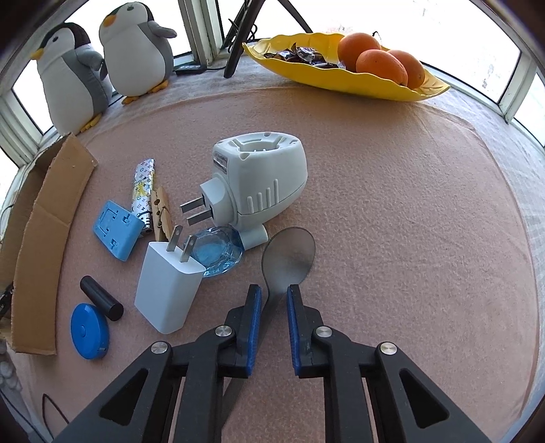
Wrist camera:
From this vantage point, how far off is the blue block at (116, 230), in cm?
14.0 cm

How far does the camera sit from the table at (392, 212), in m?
0.148 m

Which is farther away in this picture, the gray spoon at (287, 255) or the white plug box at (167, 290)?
the gray spoon

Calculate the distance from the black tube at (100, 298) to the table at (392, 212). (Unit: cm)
24.1 cm

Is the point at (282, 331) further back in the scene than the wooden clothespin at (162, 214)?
nope

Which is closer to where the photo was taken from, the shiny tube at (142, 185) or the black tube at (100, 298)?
the black tube

